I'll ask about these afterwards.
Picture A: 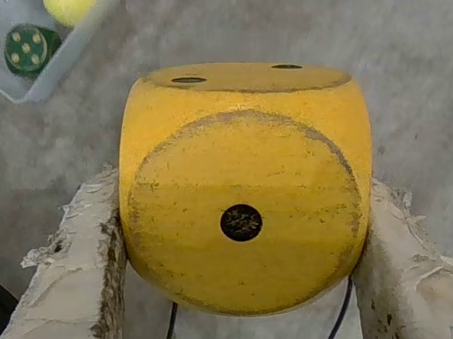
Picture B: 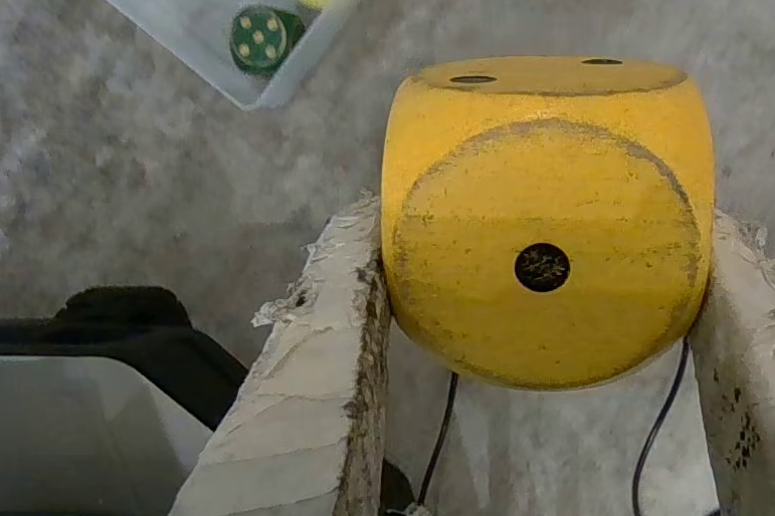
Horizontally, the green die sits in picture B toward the left.
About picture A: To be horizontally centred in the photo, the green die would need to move right.
